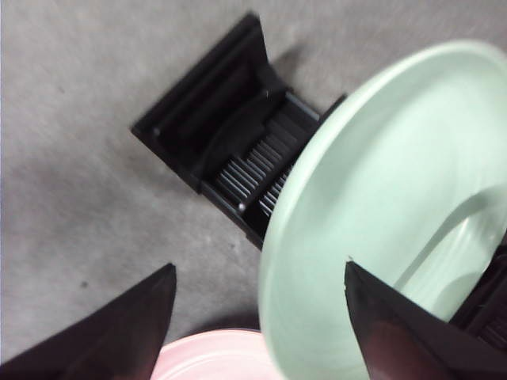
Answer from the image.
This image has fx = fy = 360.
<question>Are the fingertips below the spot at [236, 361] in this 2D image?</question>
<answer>No.</answer>
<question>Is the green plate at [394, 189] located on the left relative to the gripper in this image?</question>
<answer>no</answer>
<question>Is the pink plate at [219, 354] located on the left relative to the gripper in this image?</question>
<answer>yes</answer>
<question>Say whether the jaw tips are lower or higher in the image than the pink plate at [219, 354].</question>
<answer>The jaw tips are higher in the image.</answer>
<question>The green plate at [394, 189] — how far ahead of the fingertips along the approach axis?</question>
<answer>Approximately 8.8cm.</answer>
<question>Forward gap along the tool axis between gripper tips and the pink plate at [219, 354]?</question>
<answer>8.8cm more.</answer>
